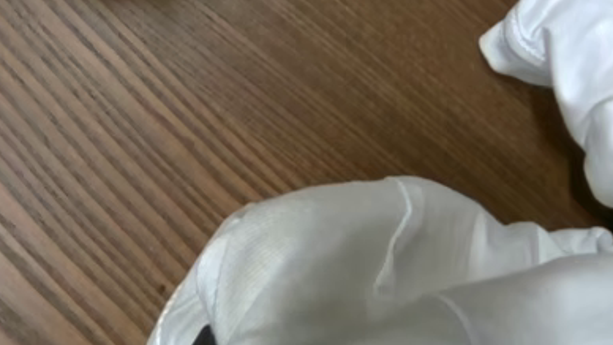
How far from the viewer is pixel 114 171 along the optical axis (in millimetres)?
199

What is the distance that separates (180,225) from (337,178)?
0.217 ft

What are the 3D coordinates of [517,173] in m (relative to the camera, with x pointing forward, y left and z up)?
(0.223, -0.086, 0.000)

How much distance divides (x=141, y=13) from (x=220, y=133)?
0.190ft

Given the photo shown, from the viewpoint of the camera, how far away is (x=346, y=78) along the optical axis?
0.212 m

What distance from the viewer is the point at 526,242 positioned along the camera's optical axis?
0.209m

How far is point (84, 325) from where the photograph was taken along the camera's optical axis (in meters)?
0.198

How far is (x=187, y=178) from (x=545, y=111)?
0.150m

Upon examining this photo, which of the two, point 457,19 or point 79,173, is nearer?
point 79,173

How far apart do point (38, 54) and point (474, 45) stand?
0.582 feet

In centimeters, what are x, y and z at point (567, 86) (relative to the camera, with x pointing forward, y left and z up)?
(19.5, -9.3, 3.1)

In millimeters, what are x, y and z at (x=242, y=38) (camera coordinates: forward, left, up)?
(205, 26, 54)

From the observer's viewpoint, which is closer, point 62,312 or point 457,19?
point 62,312

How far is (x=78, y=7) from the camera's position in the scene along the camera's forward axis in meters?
0.195

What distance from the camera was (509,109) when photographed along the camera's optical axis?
8.73 inches

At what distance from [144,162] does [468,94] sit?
5.32 inches

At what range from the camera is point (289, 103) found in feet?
0.684

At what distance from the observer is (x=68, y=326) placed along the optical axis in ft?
0.647

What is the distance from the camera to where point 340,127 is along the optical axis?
212mm

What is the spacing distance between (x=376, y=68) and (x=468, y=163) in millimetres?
54
